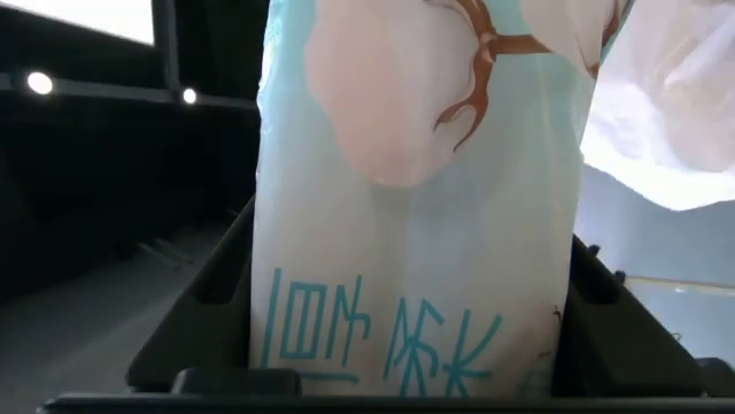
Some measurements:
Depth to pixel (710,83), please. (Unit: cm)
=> approximately 23.2 centimetres
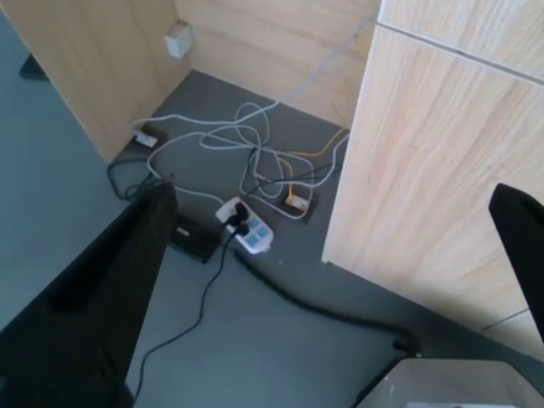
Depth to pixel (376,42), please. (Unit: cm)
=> approximately 45.2 centimetres
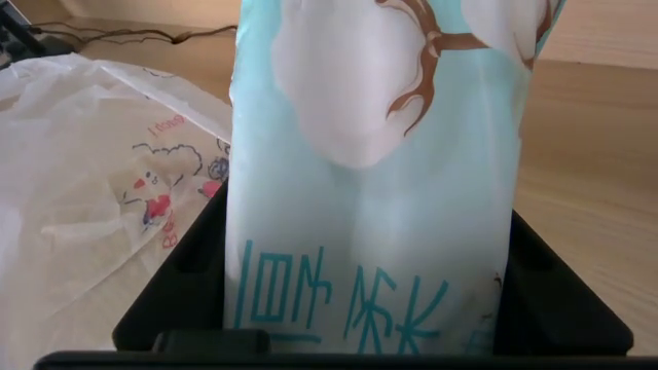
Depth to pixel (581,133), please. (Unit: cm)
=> approximately 29.1 centimetres
